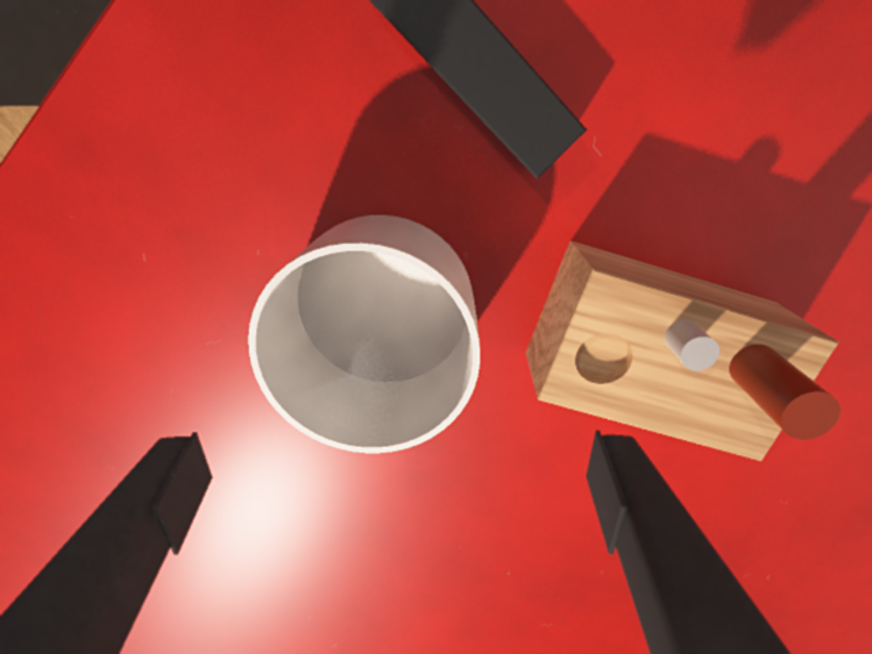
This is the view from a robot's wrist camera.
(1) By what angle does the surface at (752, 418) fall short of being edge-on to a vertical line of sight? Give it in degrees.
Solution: 90°.
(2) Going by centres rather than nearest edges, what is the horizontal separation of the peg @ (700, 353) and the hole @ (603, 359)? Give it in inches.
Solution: 1 in.
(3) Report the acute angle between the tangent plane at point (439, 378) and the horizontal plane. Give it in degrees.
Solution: 88°.
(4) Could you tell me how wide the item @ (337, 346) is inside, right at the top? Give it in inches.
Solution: 3 in.
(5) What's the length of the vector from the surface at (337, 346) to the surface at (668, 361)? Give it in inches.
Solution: 5 in.
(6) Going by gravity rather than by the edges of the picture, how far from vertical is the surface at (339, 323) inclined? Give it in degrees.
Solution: 90°.
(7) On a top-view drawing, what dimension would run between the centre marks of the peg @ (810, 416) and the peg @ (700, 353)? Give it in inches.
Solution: 1 in.
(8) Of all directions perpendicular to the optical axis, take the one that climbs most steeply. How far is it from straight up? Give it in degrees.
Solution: 67°.
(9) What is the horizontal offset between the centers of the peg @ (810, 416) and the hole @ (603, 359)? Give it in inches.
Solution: 2 in.
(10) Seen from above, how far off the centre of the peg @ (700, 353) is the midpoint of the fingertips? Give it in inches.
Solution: 3 in.
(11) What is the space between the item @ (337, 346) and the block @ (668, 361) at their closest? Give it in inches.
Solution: 1 in.
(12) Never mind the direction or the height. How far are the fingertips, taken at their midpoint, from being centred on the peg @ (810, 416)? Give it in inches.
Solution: 4 in.
